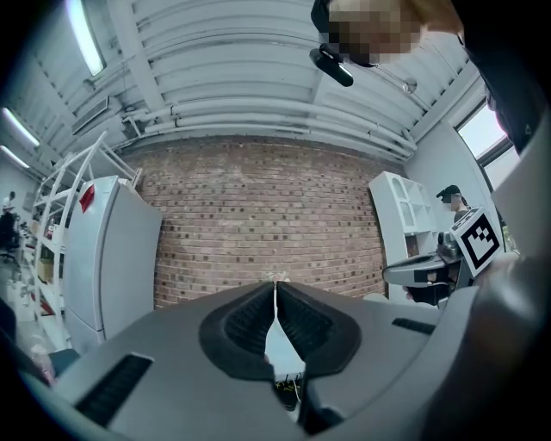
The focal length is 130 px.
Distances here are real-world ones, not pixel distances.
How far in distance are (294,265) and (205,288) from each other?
74.3cm

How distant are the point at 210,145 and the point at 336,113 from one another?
149.7 cm

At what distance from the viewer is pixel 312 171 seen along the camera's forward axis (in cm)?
139.6

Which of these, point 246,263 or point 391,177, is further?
point 391,177

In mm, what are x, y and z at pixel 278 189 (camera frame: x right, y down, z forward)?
(29, -284, 1256)

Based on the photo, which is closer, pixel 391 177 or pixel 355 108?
pixel 391 177

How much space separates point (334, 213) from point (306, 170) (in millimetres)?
563

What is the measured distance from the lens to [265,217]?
1.15 meters

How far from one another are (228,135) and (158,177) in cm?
95.9

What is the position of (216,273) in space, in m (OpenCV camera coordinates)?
(-0.467, 0.432, 0.941)

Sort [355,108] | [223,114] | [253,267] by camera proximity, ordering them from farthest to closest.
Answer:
1. [355,108]
2. [223,114]
3. [253,267]

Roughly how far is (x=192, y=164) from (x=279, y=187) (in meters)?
0.98

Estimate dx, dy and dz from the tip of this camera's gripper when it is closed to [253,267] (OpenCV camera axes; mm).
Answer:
(-183, 333, 887)

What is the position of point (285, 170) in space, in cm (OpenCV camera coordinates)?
(10.5, -52.5, 134.8)

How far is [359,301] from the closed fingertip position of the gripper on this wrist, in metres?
0.07

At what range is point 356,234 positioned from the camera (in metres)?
1.23

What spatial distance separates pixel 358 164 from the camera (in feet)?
5.19

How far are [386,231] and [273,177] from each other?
4.409 ft

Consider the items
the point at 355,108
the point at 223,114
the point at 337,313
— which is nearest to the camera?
the point at 337,313

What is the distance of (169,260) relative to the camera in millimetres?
905

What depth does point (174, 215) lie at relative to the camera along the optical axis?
1.03 meters

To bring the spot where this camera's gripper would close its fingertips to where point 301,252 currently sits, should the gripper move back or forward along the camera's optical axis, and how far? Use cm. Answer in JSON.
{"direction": "forward", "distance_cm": 98.3}

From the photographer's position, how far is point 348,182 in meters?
1.44

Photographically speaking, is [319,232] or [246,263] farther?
[319,232]

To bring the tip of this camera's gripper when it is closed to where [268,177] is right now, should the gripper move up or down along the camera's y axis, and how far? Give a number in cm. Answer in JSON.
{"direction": "up", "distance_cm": 47.0}

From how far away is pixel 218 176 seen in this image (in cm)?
121.4

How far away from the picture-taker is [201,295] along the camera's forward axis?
2.845ft
